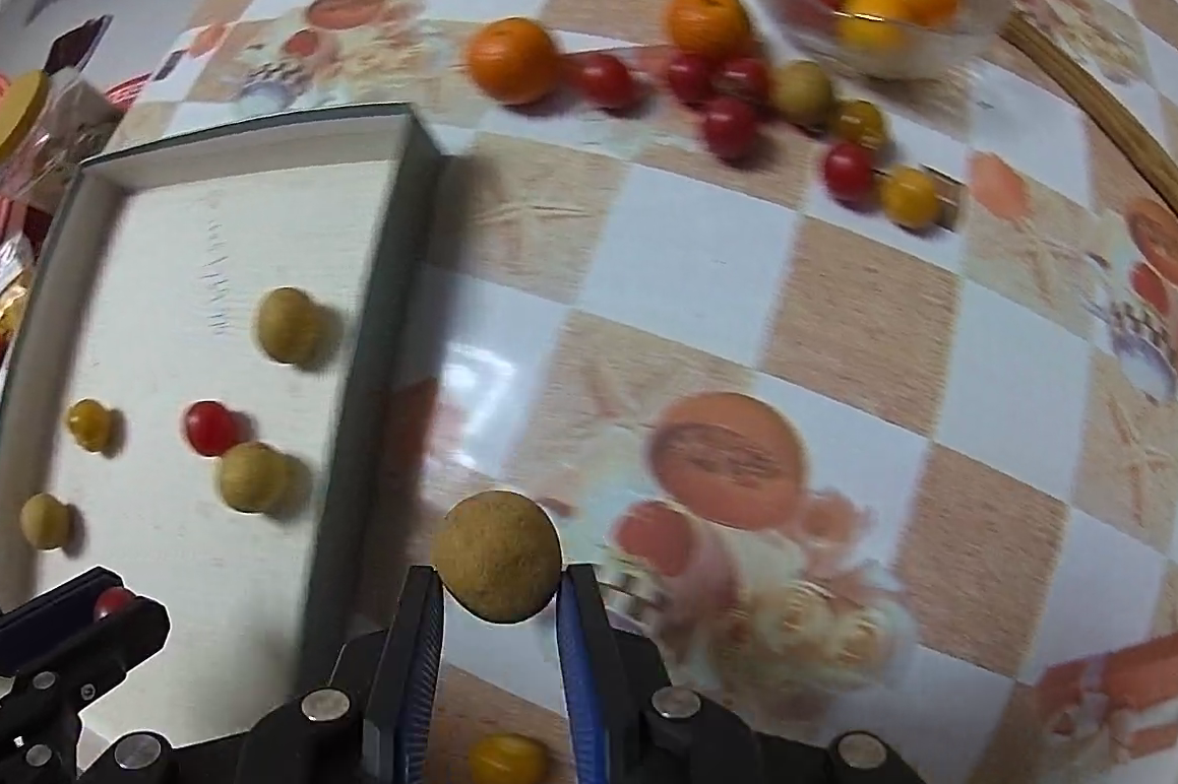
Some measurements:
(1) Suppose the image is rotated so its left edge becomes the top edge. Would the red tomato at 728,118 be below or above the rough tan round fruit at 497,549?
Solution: below
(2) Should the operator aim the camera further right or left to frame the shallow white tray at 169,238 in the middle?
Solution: left
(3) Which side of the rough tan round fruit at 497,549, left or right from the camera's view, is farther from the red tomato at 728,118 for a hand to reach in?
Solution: left
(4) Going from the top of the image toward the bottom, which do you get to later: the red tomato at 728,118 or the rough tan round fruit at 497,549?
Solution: the rough tan round fruit
